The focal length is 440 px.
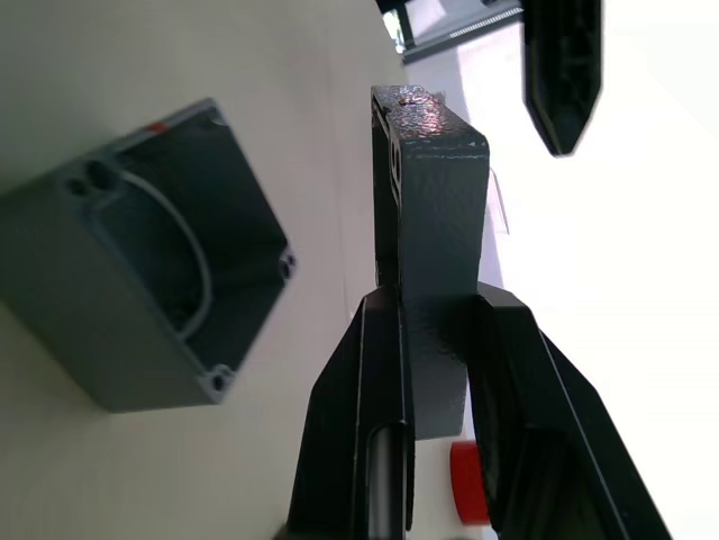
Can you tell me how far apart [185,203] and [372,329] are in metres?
0.12

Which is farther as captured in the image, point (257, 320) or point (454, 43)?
point (454, 43)

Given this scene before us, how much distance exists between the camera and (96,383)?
0.13 meters

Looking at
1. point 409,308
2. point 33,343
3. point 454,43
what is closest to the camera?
point 409,308

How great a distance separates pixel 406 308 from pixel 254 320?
0.09 meters

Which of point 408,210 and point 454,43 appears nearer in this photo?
point 408,210

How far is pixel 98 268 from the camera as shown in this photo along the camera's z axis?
0.352 ft

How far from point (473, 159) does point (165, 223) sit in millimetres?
132

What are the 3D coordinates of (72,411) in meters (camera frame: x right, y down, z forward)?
(-0.084, 0.042, 0.128)

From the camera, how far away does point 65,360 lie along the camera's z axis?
5.00 inches

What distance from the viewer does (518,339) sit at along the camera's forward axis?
7.1 cm

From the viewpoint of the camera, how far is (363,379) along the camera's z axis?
0.215 ft

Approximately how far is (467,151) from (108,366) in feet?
0.37

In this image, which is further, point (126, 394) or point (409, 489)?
point (126, 394)

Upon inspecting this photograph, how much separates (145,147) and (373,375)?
0.10 m

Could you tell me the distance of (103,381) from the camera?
129 millimetres

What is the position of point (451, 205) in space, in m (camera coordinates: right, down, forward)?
(0.016, -0.011, 0.078)

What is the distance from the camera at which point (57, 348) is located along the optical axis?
12.4 centimetres

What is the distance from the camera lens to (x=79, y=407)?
0.13 m

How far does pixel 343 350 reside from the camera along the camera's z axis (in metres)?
0.07

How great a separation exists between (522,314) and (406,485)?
0.04 meters

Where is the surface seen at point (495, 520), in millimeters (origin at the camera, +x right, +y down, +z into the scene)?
(21, 40, 69)

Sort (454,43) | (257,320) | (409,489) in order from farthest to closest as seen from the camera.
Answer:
(454,43), (257,320), (409,489)
